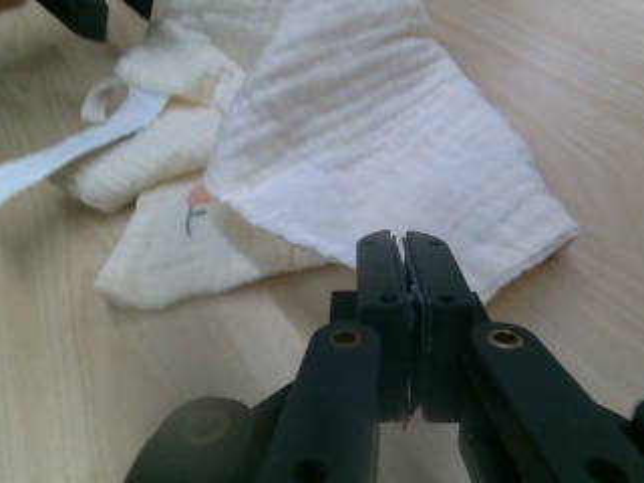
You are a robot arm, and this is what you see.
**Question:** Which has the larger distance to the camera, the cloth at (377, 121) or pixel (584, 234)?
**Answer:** cloth at (377, 121)

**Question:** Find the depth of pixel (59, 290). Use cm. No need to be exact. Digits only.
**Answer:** 19

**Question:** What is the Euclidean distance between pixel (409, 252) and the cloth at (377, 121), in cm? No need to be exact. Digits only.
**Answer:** 10

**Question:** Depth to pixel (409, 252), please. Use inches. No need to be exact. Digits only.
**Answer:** 4

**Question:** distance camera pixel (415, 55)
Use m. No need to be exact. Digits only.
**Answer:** 0.18

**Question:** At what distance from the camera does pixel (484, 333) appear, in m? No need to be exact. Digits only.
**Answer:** 0.07

